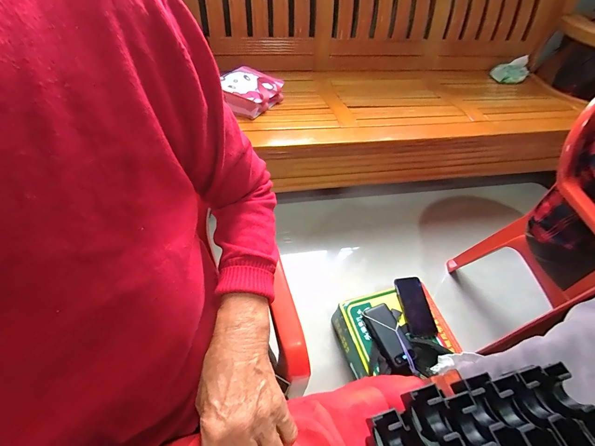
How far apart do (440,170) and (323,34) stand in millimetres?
777

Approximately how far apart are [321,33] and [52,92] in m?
1.389

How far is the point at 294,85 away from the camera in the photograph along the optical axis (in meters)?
1.204

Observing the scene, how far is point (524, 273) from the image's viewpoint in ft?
3.018

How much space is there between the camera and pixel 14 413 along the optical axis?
0.157 m

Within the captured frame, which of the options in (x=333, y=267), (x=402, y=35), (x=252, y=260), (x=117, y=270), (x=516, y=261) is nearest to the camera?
(x=117, y=270)

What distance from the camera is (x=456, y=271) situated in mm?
1039

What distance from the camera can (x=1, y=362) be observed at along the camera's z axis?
14.5 cm

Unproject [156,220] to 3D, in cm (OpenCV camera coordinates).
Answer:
(-9.7, -0.1, 19.7)

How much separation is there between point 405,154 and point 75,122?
1037 mm

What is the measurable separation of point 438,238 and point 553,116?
0.656 meters

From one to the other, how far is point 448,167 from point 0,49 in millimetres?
1232

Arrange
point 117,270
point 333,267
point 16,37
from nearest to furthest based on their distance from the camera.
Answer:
point 16,37 → point 117,270 → point 333,267

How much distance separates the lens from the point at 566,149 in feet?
2.162

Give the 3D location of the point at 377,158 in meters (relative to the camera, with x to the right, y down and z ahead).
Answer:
(0.285, -0.230, 1.027)

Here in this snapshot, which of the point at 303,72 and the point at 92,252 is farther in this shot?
the point at 303,72

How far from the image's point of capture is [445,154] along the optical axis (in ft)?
3.509

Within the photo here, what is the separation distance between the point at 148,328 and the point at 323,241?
3.257ft

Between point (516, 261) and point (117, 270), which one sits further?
point (516, 261)

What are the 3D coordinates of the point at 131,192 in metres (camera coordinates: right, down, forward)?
(-0.103, -0.019, 0.178)

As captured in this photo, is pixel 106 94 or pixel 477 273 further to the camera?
pixel 477 273

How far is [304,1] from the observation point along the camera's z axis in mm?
1153

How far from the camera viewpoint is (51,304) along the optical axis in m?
0.151
